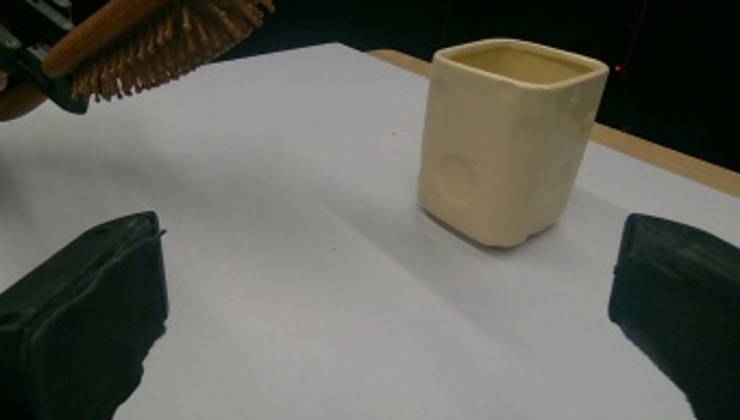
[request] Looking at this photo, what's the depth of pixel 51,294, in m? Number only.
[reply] 0.059
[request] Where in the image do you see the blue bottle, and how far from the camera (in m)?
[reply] not in this picture
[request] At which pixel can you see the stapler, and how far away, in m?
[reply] not in frame
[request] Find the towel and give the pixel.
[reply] no towel in view
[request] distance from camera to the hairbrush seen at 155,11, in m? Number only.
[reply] 0.211
